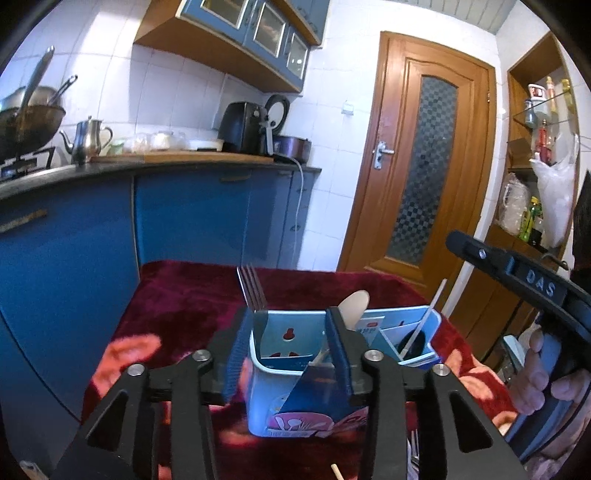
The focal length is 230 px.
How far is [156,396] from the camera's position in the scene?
2.41 inches

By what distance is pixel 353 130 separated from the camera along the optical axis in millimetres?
1276

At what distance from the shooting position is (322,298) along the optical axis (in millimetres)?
402

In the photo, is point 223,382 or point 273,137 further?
point 273,137

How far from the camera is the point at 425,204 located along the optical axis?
48.72 inches

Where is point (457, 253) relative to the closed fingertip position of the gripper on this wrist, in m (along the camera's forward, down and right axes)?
(0.012, -0.034, 0.129)

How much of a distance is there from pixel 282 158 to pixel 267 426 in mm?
1166

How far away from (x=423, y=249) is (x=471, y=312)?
0.530 metres

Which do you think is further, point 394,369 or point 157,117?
point 157,117

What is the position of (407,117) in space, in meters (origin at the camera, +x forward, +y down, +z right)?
(1.093, -0.831, 0.721)

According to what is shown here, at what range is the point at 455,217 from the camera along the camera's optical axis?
1.173 metres

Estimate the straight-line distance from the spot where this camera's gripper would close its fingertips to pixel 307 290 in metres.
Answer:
0.292

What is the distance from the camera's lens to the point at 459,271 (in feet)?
4.064

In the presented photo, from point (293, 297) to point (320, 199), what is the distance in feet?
3.994

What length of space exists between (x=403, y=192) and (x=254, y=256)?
3.203 feet

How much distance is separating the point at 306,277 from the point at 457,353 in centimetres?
33.6

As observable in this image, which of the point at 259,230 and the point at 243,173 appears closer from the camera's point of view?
the point at 243,173

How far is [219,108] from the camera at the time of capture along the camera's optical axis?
108.9 centimetres

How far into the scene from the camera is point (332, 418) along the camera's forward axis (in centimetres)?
14.1

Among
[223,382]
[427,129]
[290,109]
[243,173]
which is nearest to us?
[223,382]

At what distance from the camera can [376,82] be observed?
1079 millimetres

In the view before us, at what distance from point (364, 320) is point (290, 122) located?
5.084ft

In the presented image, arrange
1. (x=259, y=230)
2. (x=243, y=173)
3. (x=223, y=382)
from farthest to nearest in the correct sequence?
(x=259, y=230) > (x=243, y=173) > (x=223, y=382)

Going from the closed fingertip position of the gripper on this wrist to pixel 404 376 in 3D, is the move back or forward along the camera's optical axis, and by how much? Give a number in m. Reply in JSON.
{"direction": "back", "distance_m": 0.062}

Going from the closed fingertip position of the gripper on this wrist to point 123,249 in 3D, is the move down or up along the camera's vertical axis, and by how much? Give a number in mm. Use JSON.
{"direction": "up", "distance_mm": 41}

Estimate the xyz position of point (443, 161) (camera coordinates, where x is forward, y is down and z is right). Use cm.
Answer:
(110.1, -56.4, 95.3)

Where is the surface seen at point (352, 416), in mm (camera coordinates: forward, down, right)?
(142, 131, 49)
